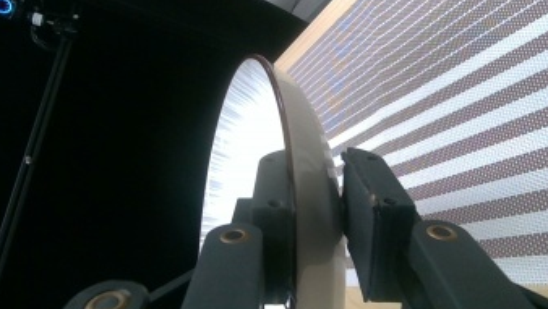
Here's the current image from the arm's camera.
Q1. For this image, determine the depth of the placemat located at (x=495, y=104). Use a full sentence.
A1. Measured from the camera, the placemat located at (x=495, y=104) is 222 mm away.

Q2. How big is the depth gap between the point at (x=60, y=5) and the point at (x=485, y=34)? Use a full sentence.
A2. The depth offset of the point at (x=60, y=5) relative to the point at (x=485, y=34) is 1106 mm.

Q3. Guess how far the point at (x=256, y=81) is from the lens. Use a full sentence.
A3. The range from the camera to the point at (x=256, y=81) is 193 mm.

